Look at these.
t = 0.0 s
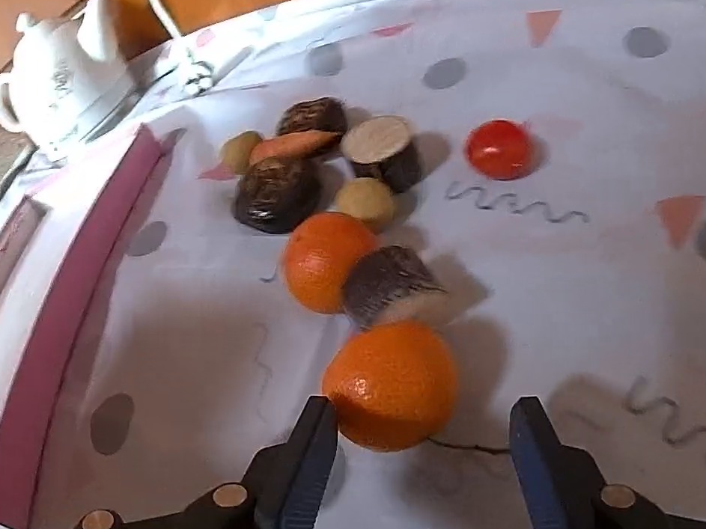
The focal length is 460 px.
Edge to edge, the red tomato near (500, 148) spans 3.4 cm.
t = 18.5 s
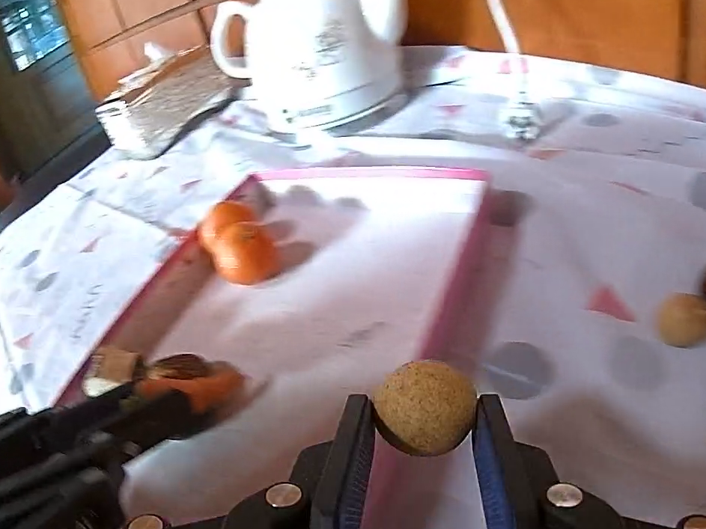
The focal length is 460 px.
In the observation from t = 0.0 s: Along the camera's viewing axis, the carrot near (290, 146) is 23.4 cm out.
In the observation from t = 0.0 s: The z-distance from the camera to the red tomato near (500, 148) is 20.0 cm.
